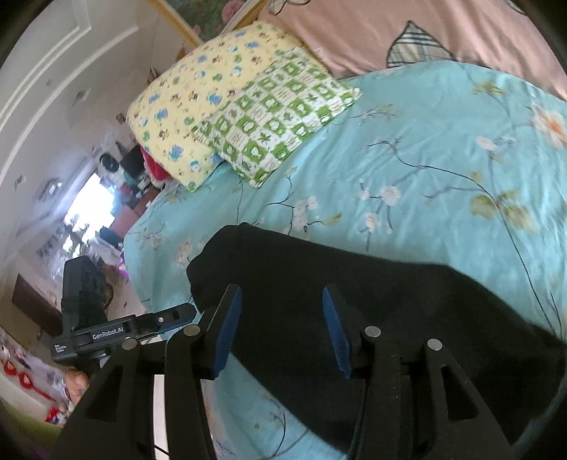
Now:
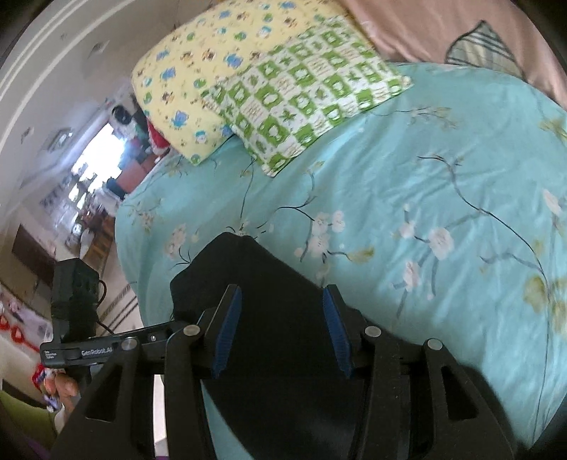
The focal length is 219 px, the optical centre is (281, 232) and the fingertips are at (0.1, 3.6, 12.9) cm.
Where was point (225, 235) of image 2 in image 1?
[227, 227]
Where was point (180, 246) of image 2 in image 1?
[188, 255]
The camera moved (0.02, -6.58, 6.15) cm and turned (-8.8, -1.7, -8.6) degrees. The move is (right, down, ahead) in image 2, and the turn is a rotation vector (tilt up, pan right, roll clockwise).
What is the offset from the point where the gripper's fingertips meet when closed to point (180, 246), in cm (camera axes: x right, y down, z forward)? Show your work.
Match in image 1: (188, 255)
Lens distortion: small
Without the rotation = (188, 255) rotated by (8.8, 1.7, 8.6) degrees = (196, 208)
Shift in y = 208 - 246 = -38 px
Pixels from centre = 208 - 232 = -24 px
Depth = (focal length * move down - pixels from centre * move ahead) / shift = (219 * (-6.58) - (-24) * 6.15) / (-38) = (-1441.02 - (-147.6)) / (-38) = -1293.42 / (-38) = 34.0 cm
Right of the camera: about -17.1 cm
Down from the camera: about 2.3 cm
Offset = (right, down, depth) - fingertips = (-17.1, 2.3, 34.0) - (0.1, 3.6, 12.9) = (-17.2, -1.3, 21.1) cm
Between the fingers? no
